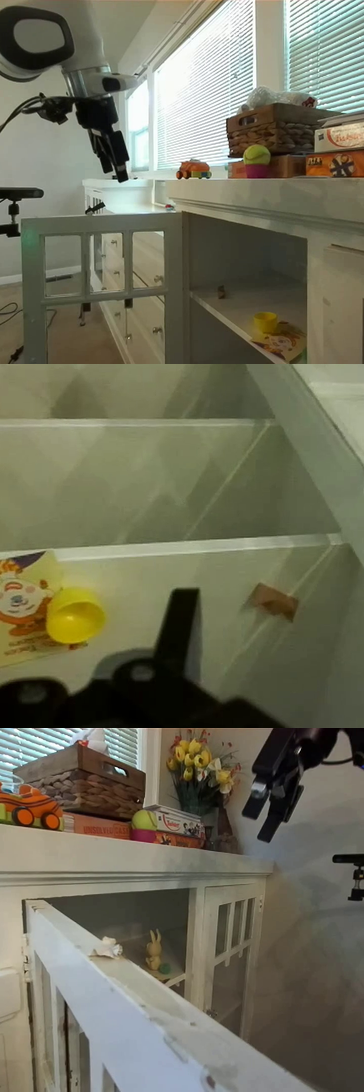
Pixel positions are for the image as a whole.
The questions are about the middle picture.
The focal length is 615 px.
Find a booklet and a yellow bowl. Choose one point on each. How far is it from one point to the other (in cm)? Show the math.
Booklet: at (8, 608), depth ≈ 63.4 cm
Yellow bowl: at (74, 616), depth ≈ 62.9 cm
Gap in the image plane ≈ 6.9 cm
Depth gap = 63.4 - 62.9 = 0.5 cm
Total distance = √(gap in the image plane² + depth gap²) = √(6.9² + 0.5²) = 6.9 cm
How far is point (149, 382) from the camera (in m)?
1.134
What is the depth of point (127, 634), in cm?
70.2
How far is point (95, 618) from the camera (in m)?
0.635
